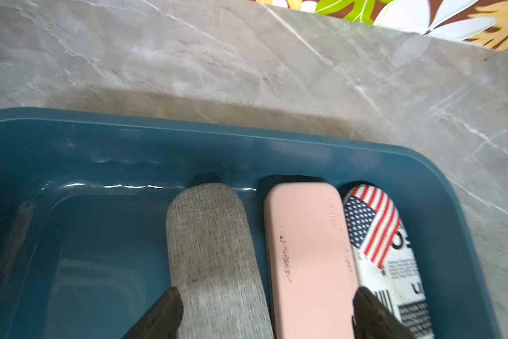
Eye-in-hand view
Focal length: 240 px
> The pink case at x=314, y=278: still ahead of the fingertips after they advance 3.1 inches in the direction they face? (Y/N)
N
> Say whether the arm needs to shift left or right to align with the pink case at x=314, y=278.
It's right for the pink case at x=314, y=278.
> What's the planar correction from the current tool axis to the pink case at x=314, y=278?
The gripper should go 1.4 inches to the right and 2.5 inches down.
